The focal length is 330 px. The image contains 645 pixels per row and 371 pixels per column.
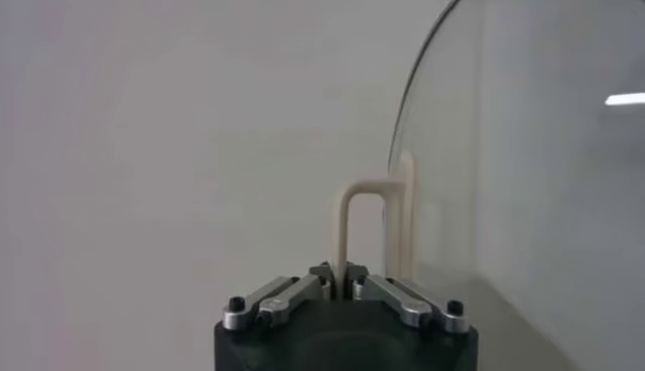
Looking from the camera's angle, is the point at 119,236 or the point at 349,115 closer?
the point at 349,115

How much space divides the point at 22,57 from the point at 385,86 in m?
0.635

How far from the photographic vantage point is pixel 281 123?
574 mm

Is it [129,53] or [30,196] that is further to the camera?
[30,196]

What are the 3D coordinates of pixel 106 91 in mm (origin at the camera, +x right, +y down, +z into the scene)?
(-391, -172, 589)

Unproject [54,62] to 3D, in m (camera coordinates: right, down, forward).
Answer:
(-0.475, -0.220, 0.579)

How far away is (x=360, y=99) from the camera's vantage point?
55.4cm

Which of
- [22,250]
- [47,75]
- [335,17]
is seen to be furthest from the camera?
[22,250]

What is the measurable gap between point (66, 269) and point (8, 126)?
11.38 inches

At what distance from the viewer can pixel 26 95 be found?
1.938 ft

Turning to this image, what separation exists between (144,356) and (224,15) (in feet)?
2.267

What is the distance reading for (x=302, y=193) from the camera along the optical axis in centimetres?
59.2

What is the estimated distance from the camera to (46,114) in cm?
60.0

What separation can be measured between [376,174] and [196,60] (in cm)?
36.8

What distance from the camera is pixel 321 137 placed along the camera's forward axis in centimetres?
57.1

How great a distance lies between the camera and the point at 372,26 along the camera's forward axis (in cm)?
53.2

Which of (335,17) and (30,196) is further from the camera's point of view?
(30,196)

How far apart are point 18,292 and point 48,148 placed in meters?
0.318

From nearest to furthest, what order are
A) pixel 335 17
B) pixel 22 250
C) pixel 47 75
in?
pixel 335 17 < pixel 47 75 < pixel 22 250

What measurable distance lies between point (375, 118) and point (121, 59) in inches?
17.96

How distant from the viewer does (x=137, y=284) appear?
66.0cm

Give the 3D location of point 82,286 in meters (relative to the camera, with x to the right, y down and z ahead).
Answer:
(-0.494, 0.203, 0.670)

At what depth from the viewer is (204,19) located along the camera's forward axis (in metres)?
0.555
